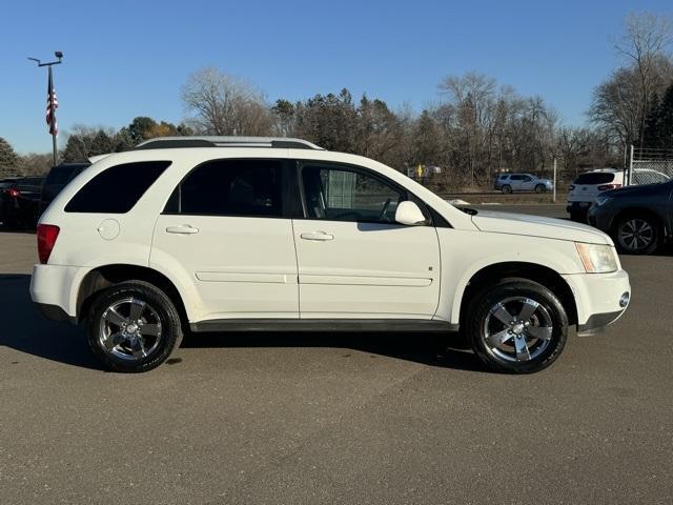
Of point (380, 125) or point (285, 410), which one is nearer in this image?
point (285, 410)

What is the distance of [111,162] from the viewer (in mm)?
4871

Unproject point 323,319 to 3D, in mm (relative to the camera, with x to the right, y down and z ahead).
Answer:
(-106, 537, 4770)

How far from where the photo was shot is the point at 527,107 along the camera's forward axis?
241 feet

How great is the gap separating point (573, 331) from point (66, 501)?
4775 millimetres

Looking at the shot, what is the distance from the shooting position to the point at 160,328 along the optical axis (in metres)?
4.77

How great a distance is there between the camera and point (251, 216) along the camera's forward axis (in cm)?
469

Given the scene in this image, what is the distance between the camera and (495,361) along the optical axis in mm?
4664

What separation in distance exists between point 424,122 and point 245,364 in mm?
59175

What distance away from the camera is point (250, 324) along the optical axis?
4754 millimetres

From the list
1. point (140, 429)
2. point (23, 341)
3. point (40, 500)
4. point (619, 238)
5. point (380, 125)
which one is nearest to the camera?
point (40, 500)

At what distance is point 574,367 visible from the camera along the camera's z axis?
4875 millimetres

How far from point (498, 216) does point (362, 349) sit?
169cm

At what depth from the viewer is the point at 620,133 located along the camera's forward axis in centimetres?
7356

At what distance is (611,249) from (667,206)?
666 cm

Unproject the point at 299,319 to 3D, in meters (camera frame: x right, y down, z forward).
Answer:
(-0.30, 0.54, 4.78)

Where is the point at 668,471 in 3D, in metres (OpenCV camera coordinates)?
(1.79, 1.18, 3.20)

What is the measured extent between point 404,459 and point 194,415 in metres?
1.49

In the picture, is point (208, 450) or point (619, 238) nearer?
point (208, 450)

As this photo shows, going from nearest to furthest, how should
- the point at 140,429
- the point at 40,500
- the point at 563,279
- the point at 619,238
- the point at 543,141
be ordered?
the point at 40,500, the point at 140,429, the point at 563,279, the point at 619,238, the point at 543,141

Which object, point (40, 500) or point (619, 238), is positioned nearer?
point (40, 500)

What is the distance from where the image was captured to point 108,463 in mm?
3363

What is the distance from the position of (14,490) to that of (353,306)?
2569 mm
